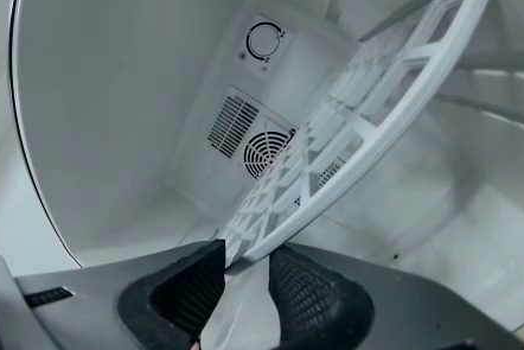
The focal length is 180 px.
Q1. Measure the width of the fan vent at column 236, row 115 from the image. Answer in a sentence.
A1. The real-world width of the fan vent at column 236, row 115 is close to 47 mm.

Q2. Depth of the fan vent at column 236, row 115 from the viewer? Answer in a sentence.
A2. From the lens, the fan vent at column 236, row 115 is about 245 mm away.

